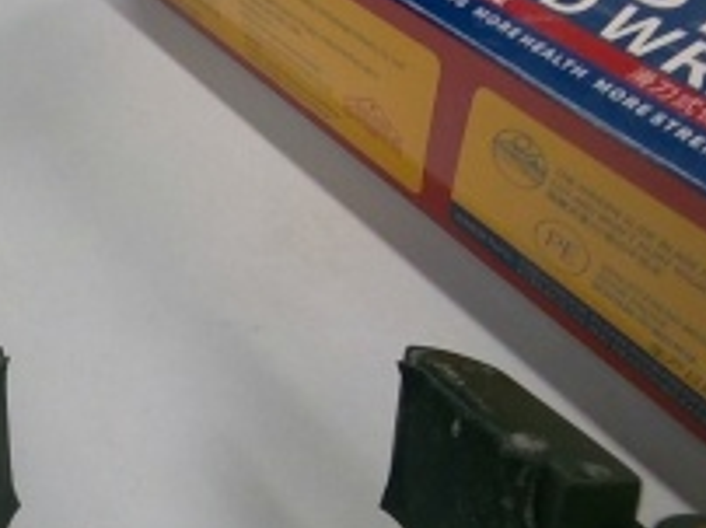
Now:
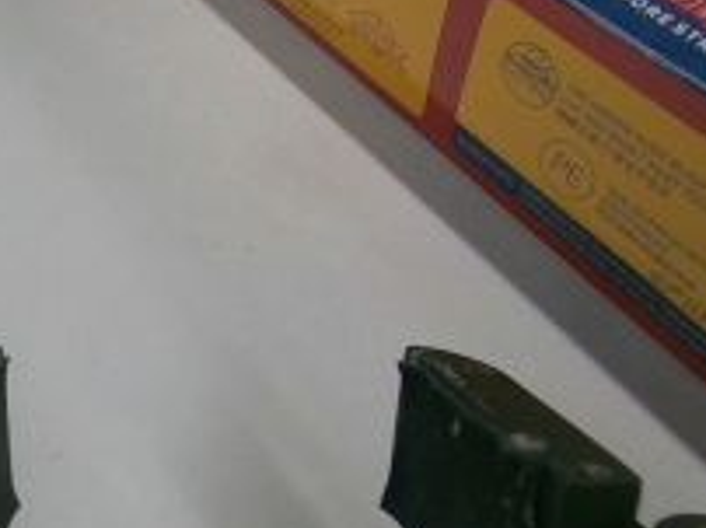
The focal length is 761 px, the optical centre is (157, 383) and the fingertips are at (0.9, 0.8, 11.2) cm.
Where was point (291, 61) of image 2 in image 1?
[292, 142]
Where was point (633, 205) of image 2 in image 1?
[627, 282]
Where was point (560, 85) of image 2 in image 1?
[548, 169]
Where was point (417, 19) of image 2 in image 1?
[409, 105]
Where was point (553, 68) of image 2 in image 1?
[540, 153]
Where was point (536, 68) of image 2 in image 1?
[524, 153]
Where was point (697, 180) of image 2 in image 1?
[685, 260]
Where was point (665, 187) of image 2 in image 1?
[657, 265]
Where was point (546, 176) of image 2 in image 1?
[543, 253]
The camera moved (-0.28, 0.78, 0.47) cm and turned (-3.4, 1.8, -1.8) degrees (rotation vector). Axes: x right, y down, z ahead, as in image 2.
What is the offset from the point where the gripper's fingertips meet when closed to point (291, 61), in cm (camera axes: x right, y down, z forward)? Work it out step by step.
In image 1: (292, 142)
Lens distortion: small
Without the rotation = (292, 142) rotated by (3.4, -1.8, 1.8) degrees = (278, 97)
Shift in y = 97 - 61 = 36 px
Pixels from centre = 97 - 383 = -286 px
Depth = (focal length * move down - pixels from centre * move ahead) / shift = (761 * 0.78 - (-286) * 0.47) / 36 = (593.58 - (-134.42)) / 36 = 728 / 36 = 20.2 cm
Right of the camera = (x - centre x) * depth / focal length = (291 - 157) * 20.2 / 761 = 3.6 cm
Down from the camera = (y - centre y) * depth / focal length = (61 - 383) * 20.2 / 761 = -8.5 cm
Offset = (right, down, depth) - fingertips = (3.6, -8.5, 20.2) - (0.9, 0.8, 11.2) = (2.7, -9.3, 9.0) cm
Is that point where the fingertips would close? no
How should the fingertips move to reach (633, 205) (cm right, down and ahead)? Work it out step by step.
In image 1: (627, 282)
Lens distortion: small
Without the rotation = (627, 282) rotated by (3.4, -1.8, 1.8) degrees = (602, 252)
Shift in y = 252 - 205 = 47 px
Pixels from centre = 252 - 383 = -131 px
Depth = (focal length * move down - pixels from centre * move ahead) / shift = (761 * 0.78 - (-131) * 0.47) / 47 = (593.58 - (-61.57)) / 47 = 655.15 / 47 = 13.9 cm
Right of the camera = (x - centre x) * depth / focal length = (633 - 157) * 13.9 / 761 = 8.7 cm
Down from the camera = (y - centre y) * depth / focal length = (205 - 383) * 13.9 / 761 = -3.3 cm
Offset = (right, down, depth) - fingertips = (8.7, -3.3, 13.9) - (0.9, 0.8, 11.2) = (7.8, -4.1, 2.7) cm
Is that point where the fingertips would close? no
